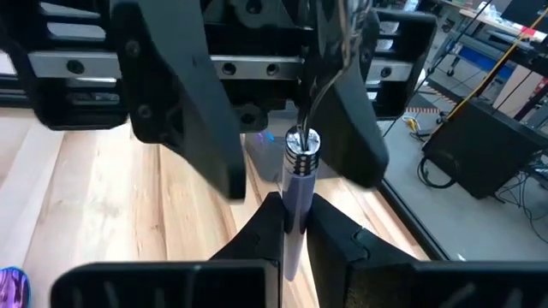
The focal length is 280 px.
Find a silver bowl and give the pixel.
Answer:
(267, 157)

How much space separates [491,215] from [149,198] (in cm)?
242.8

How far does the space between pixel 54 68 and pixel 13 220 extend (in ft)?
1.028

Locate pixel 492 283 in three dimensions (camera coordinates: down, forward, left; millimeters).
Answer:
(17, 36, -29)

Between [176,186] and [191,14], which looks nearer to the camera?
[191,14]

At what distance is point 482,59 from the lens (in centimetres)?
337.0

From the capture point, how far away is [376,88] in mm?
161

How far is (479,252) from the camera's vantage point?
1.684 meters

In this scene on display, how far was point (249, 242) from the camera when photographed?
0.066 meters

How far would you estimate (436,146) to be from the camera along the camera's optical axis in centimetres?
222.9

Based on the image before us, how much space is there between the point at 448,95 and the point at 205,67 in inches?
161.49

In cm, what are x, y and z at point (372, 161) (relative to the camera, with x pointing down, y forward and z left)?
(0.1, 7.0, -2.6)

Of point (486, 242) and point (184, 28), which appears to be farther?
point (486, 242)

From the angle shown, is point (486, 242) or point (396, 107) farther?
point (486, 242)

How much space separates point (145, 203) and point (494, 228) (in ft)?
7.617

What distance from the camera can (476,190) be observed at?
2.081m

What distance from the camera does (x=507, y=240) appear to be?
1834 mm

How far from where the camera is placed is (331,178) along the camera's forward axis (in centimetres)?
52.8
